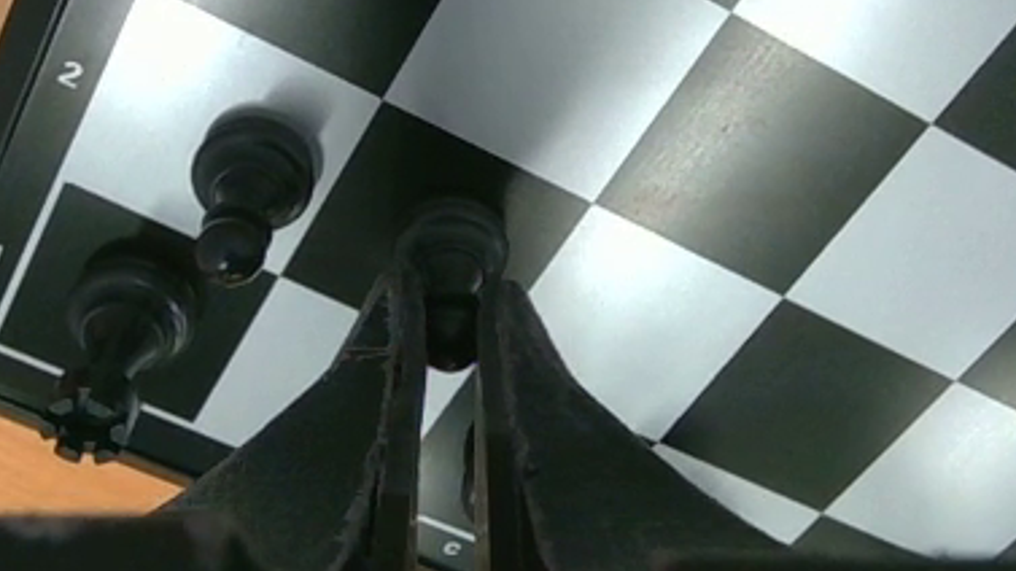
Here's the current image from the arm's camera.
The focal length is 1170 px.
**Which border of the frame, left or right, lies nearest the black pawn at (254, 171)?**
left

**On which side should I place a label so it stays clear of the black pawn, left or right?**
right

